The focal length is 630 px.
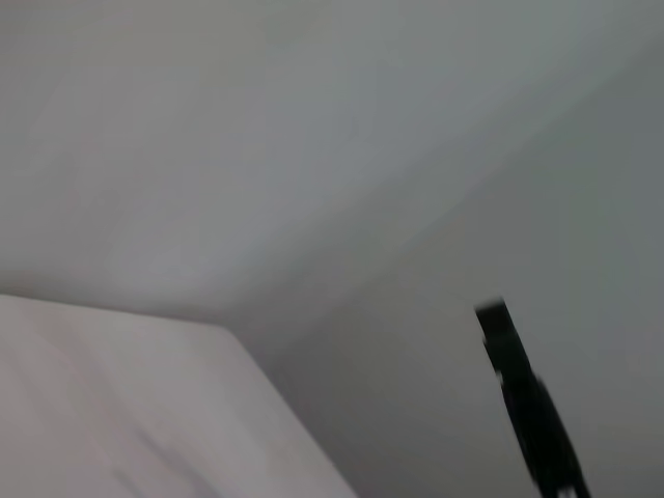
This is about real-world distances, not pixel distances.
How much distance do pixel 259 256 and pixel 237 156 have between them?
183mm

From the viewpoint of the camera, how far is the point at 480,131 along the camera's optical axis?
30.88 inches

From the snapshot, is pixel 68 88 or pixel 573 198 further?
pixel 573 198

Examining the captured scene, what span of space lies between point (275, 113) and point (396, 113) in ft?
0.52

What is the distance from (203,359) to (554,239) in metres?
0.49

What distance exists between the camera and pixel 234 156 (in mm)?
519

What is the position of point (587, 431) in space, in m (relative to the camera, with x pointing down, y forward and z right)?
(0.226, 0.803, 0.330)

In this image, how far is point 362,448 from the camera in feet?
2.92

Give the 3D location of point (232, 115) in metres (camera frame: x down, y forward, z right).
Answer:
(-0.103, 0.480, -0.070)

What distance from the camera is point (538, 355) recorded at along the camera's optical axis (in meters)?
0.83

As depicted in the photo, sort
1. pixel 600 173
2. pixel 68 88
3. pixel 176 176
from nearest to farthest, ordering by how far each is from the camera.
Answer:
pixel 68 88, pixel 176 176, pixel 600 173

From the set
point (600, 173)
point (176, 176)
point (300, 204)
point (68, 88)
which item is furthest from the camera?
point (600, 173)

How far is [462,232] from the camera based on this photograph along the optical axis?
890 millimetres

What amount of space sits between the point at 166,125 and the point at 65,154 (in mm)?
72

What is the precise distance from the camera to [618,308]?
2.672ft

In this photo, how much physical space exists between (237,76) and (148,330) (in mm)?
271

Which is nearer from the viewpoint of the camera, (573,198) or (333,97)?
(333,97)

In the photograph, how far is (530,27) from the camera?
654 millimetres

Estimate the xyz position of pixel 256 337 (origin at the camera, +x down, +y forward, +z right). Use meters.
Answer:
(0.117, 0.859, -0.093)

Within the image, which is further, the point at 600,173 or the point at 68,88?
the point at 600,173

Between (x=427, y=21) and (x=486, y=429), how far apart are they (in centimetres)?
54.3

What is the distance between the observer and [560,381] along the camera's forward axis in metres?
0.82

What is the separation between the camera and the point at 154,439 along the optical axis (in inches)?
18.77
